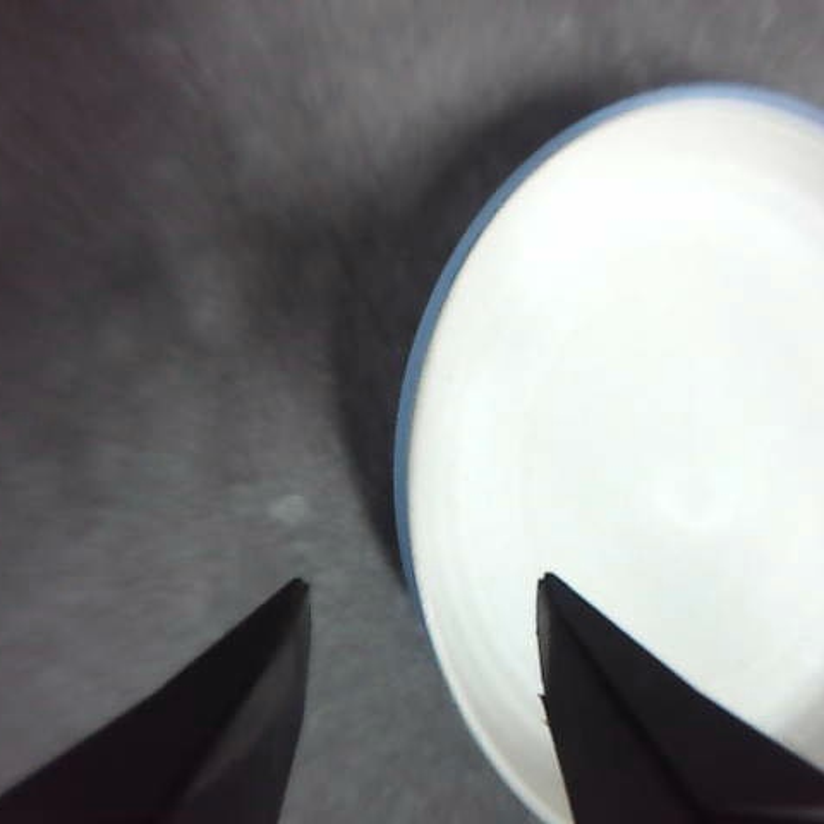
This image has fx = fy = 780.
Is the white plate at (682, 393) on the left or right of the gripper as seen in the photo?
right
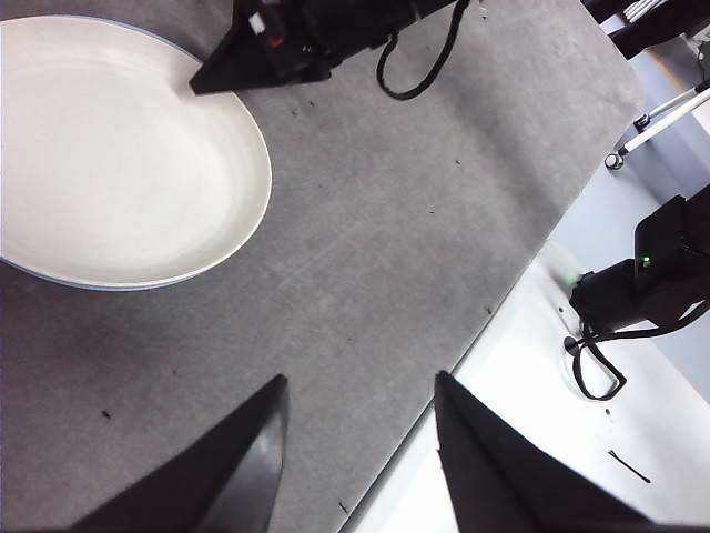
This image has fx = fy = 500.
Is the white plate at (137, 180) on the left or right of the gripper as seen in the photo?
left
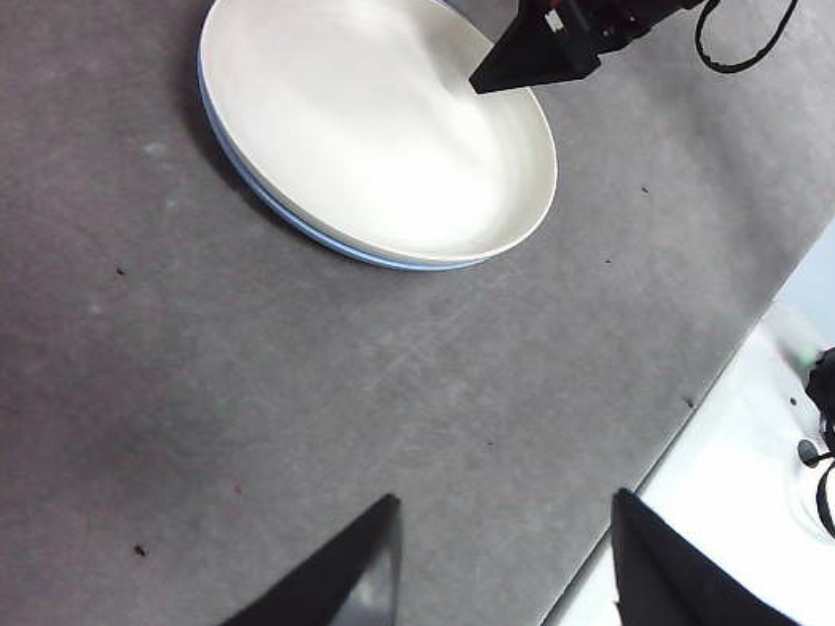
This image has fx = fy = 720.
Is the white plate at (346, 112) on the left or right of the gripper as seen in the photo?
left
